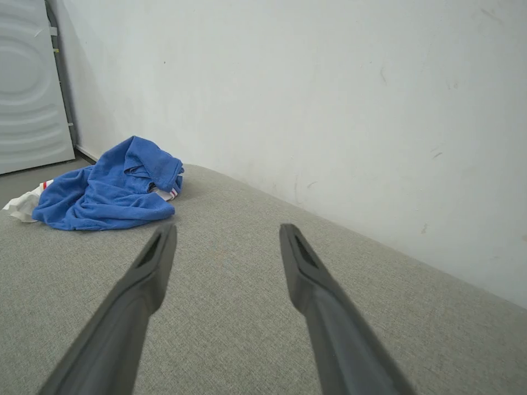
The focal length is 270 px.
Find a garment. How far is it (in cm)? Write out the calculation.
Location: (110, 190)
Edge pixels: (34, 208), (183, 168)
Span in pixels = √((183 - 34)² + (208 - 168)²) = 154 px
True span ≈ 22.3 cm
Depth = focal length × true span / span in pixels = 270 × 22.3 / 154 = 39.1 cm
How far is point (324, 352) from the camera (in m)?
0.068
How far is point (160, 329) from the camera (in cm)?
24.1
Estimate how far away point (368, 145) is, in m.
0.493
